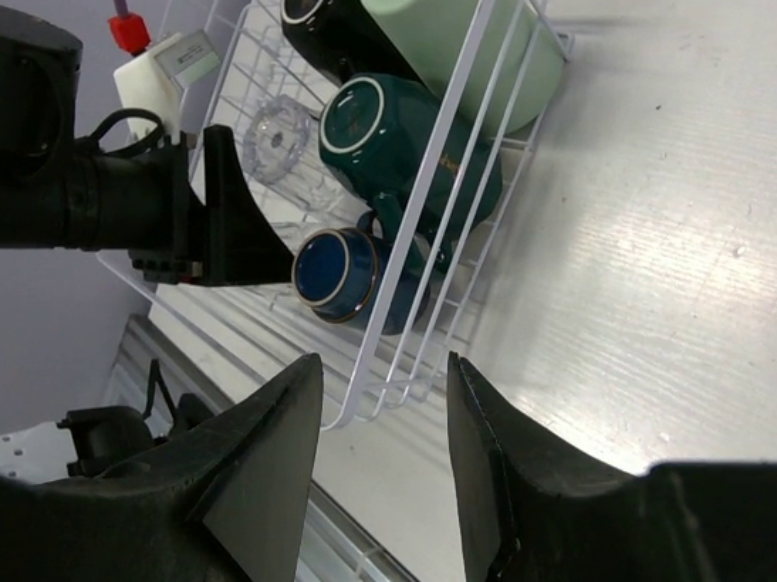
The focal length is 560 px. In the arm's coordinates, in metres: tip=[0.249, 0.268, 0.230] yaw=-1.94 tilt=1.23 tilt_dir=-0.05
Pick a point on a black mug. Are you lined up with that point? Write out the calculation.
Black mug: pixel (325, 22)
Spot straight below the gripper: (656, 400)
Error right in the picture ≈ -0.141 m
Error up in the picture ≈ 0.243 m
Picture right, in the arm's axes = (cos(yaw), sin(yaw)) = (cos(-1.94), sin(-1.94)) = (-0.361, -0.933)
Picture up, in the arm's axes = (-sin(yaw), cos(yaw)) = (0.933, -0.361)
Move = error right × picture right + error up × picture up = -0.141 × (-0.361, -0.933) + 0.243 × (0.933, -0.361) = (0.278, 0.044) m
New position = tip + move = (0.249, 0.268) + (0.278, 0.044) = (0.527, 0.312) m
Length of the move = √(0.278² + 0.044²) = 0.281 m
Lined up (within 0.02 m)? 0.281 ≥ 0.02, so no
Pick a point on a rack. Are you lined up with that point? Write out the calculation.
Rack: pixel (269, 341)
Spot straight below the gripper: (656, 400)
Error right in the picture ≈ -0.355 m
Error up in the picture ≈ 0.069 m
Picture right, in the arm's axes = (cos(yaw), sin(yaw)) = (cos(-1.94), sin(-1.94)) = (-0.361, -0.933)
Picture up, in the arm's axes = (-sin(yaw), cos(yaw)) = (0.933, -0.361)
Move = error right × picture right + error up × picture up = -0.355 × (-0.361, -0.933) + 0.069 × (0.933, -0.361) = (0.193, 0.306) m
New position = tip + move = (0.249, 0.268) + (0.193, 0.306) = (0.442, 0.574) m
Length of the move = √(0.193² + 0.306²) = 0.362 m
Lined up (within 0.02 m)? 0.362 ≥ 0.02, so no
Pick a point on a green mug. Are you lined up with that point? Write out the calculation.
Green mug: pixel (379, 118)
Spot straight below the gripper: (656, 400)
Error right in the picture ≈ -0.089 m
Error up in the picture ≈ 0.151 m
Picture right, in the arm's axes = (cos(yaw), sin(yaw)) = (cos(-1.94), sin(-1.94)) = (-0.361, -0.933)
Picture up, in the arm's axes = (-sin(yaw), cos(yaw)) = (0.933, -0.361)
Move = error right × picture right + error up × picture up = -0.089 × (-0.361, -0.933) + 0.151 × (0.933, -0.361) = (0.173, 0.029) m
New position = tip + move = (0.249, 0.268) + (0.173, 0.029) = (0.422, 0.297) m
Length of the move = √(0.173² + 0.029²) = 0.175 m
Lined up (within 0.02 m)? 0.175 ≥ 0.02, so no
